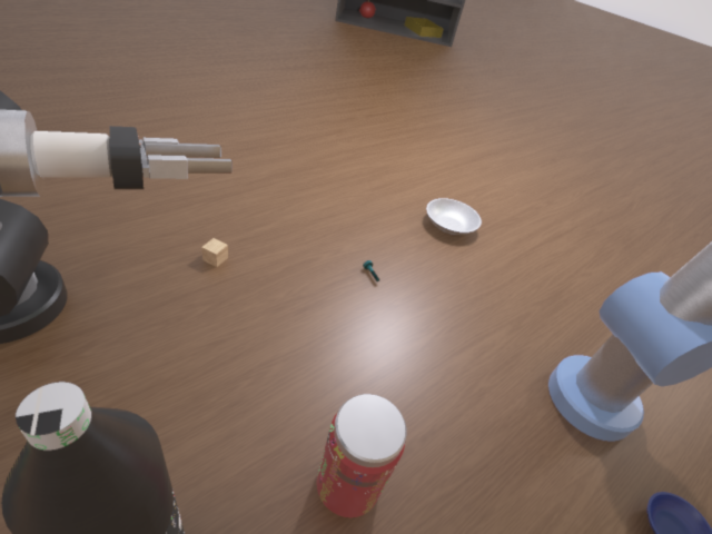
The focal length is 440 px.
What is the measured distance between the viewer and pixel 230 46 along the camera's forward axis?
1586 mm

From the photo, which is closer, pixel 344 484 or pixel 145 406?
pixel 344 484

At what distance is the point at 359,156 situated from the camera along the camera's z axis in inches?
44.88

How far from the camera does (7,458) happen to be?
482 millimetres

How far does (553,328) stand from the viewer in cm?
78.7

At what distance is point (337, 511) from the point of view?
487 mm

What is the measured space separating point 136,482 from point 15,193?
1.072ft

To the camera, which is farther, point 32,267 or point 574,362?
point 574,362

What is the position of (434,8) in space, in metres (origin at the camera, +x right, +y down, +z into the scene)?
(0.403, -1.329, 2.238)

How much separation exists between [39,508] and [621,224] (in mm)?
1248

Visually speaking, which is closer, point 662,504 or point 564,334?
point 662,504

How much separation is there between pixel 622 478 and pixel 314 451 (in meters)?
0.422

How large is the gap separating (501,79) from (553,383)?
1580 mm

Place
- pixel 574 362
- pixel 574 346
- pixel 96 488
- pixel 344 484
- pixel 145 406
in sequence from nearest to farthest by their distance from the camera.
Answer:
pixel 96 488
pixel 344 484
pixel 145 406
pixel 574 362
pixel 574 346

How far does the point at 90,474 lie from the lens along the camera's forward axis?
242 mm

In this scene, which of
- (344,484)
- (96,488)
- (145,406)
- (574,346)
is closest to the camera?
(96,488)

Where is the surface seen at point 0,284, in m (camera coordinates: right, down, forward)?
(-0.427, 0.021, 0.524)

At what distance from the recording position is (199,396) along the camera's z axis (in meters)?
0.575

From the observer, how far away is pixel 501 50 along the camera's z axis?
2243mm

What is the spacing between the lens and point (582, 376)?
645 millimetres

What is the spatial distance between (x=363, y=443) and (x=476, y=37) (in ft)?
8.194

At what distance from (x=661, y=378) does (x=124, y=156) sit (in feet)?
2.157

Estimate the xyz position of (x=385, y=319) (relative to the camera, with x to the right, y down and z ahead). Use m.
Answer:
(0.050, 0.089, 0.732)
